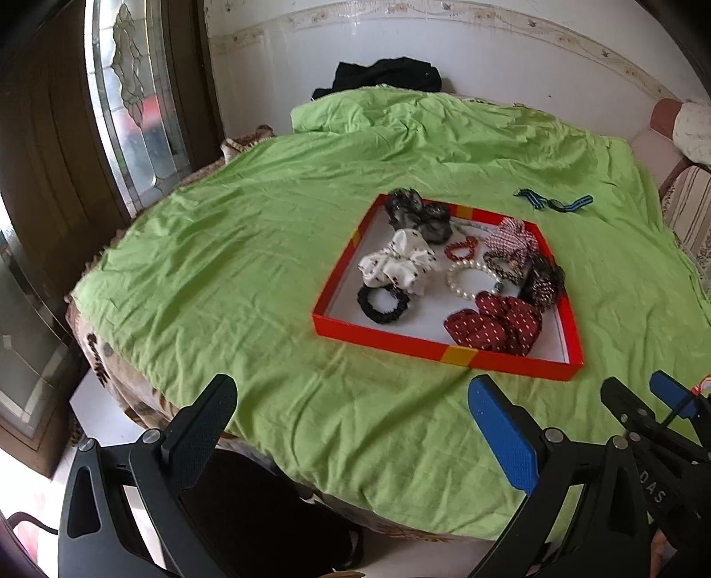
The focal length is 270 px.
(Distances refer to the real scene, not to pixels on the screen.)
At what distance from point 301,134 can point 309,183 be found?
0.961ft

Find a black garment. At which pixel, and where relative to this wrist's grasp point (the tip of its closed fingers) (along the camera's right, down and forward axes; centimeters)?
(382,76), offset (8.7, -70.1, 49.2)

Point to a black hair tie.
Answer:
[383,303]

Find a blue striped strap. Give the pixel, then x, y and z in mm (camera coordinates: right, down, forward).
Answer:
[553,202], at (449, -212, 466)

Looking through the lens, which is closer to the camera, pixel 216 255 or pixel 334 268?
pixel 334 268

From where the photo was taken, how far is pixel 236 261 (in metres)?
0.334

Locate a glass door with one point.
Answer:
(129, 102)

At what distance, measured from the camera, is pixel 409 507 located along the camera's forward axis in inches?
6.28

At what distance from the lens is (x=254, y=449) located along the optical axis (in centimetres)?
20.8

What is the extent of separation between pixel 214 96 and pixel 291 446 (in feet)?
4.393

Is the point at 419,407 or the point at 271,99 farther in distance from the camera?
the point at 271,99

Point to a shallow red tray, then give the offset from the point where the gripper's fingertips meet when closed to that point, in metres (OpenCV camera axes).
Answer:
[391, 343], offset (0.033, 0.004, 0.101)

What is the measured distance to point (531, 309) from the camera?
21.9cm

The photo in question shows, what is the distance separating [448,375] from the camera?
217 mm

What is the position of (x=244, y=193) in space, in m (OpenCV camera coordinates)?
(-0.209, -0.198, 0.465)

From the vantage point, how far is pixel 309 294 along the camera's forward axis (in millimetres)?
293

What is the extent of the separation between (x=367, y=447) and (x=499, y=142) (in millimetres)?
683

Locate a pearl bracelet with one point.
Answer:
(472, 277)

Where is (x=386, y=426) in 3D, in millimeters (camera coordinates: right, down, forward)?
(25, 99, 192)

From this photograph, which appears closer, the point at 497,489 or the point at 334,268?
the point at 497,489

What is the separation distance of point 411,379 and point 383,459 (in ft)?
0.230

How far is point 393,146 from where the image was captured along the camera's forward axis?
1.958ft

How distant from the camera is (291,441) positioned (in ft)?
0.622
